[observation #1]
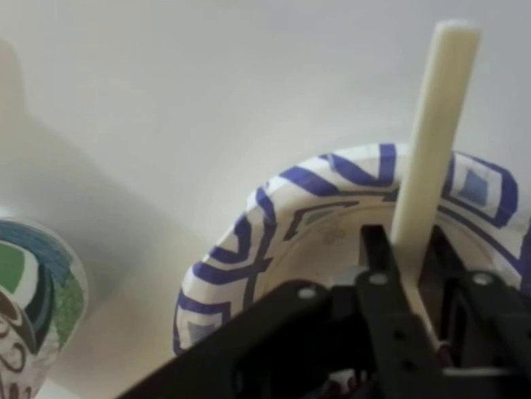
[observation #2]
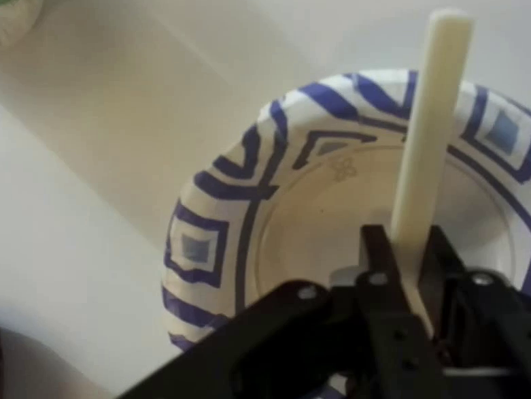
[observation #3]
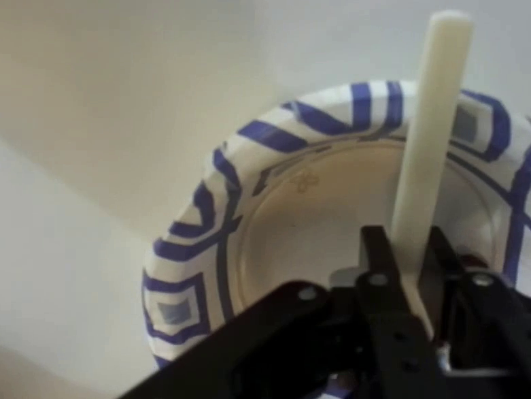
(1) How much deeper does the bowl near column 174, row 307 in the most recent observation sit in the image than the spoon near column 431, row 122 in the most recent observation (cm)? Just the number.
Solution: 2.2
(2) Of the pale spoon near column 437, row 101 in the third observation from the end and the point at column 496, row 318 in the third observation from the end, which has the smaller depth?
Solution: point at column 496, row 318 in the third observation from the end
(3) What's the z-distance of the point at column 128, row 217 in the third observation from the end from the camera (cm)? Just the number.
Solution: 20.3
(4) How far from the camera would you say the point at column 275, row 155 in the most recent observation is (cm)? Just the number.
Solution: 13.7
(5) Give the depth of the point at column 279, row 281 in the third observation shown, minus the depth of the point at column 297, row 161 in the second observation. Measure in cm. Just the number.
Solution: 3.1
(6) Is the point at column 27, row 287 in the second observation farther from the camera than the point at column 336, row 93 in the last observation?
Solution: yep
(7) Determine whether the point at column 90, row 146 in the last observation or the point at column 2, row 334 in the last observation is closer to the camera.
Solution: point at column 90, row 146 in the last observation
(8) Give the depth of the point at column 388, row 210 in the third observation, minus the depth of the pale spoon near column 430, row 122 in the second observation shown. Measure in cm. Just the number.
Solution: 5.1
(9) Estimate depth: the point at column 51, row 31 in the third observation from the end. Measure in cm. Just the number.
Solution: 18.8
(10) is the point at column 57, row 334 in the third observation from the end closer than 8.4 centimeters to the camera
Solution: nope
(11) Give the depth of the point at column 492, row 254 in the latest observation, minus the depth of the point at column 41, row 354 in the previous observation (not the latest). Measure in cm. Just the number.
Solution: -4.1
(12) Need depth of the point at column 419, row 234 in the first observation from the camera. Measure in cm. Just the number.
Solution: 14.6
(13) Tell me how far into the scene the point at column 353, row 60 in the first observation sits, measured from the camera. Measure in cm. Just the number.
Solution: 18.1
